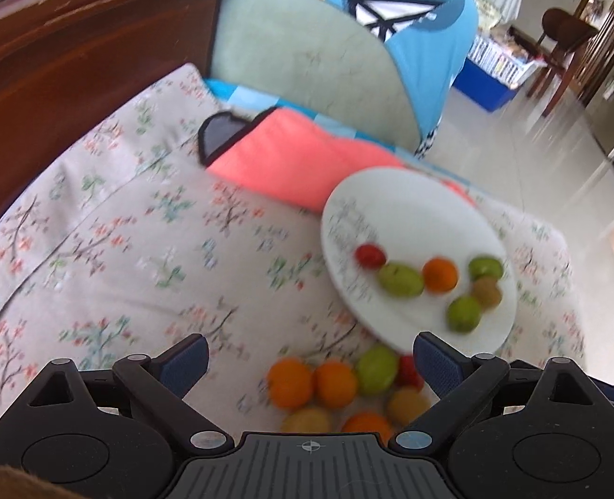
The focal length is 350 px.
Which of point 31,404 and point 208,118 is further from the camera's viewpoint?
point 208,118

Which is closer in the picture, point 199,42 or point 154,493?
point 154,493

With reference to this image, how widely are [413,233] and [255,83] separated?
302 millimetres

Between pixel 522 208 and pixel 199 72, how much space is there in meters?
1.11

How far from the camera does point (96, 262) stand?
0.23 metres

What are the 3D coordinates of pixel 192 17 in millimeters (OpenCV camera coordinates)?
(-133, -270, 327)

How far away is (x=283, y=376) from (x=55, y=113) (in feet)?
0.88

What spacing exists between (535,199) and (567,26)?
1.67 meters

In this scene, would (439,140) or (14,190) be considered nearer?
(14,190)

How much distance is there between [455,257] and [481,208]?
0.12 metres

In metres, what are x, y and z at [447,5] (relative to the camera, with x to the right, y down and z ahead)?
(0.152, -0.266, 0.292)

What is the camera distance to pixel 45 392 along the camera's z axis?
69mm

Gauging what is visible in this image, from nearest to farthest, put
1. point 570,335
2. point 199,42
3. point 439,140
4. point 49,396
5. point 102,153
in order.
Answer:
point 49,396 → point 102,153 → point 570,335 → point 199,42 → point 439,140

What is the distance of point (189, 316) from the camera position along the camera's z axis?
226 millimetres

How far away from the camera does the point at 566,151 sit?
1.67 metres

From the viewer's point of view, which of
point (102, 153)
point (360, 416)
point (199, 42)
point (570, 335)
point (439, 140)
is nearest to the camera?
point (360, 416)

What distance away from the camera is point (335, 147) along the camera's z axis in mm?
347

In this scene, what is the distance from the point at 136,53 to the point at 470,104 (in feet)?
5.46

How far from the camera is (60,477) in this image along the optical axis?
0.04 m

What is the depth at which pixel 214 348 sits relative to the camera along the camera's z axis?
0.715ft

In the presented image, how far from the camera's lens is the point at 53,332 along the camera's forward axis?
0.19 metres

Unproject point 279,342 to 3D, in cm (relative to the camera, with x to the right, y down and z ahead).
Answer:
(-1.9, 6.3, 23.2)

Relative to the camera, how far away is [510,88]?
4.440 ft
